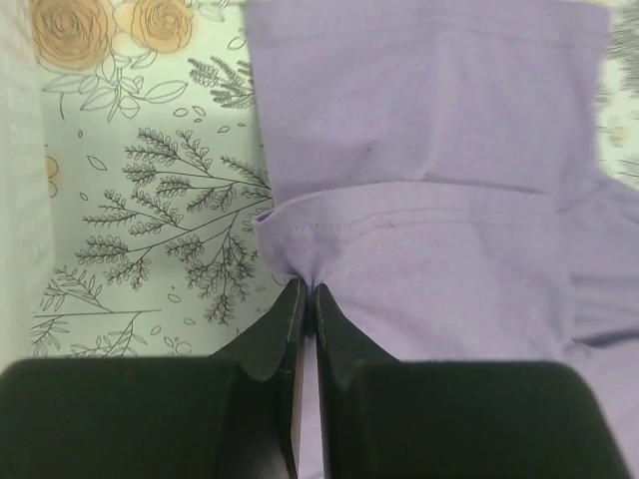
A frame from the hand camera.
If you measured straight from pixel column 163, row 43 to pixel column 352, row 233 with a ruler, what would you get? In the real scene, pixel column 163, row 43 and pixel column 352, row 233 are separated by 5.0 inches, point to point.
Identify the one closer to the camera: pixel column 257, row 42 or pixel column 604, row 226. Looking at pixel column 257, row 42 and pixel column 604, row 226, the camera sits closer to pixel column 257, row 42.
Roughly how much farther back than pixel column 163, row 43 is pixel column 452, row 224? Behind pixel column 163, row 43, at a greater camera distance, sits pixel column 452, row 224, by 1.4 inches.
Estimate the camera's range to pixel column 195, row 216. The distance from the camera to pixel column 195, row 216 is 7.8 inches.
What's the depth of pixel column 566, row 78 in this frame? Pixel column 566, row 78 appears at a camera distance of 8.3 inches.
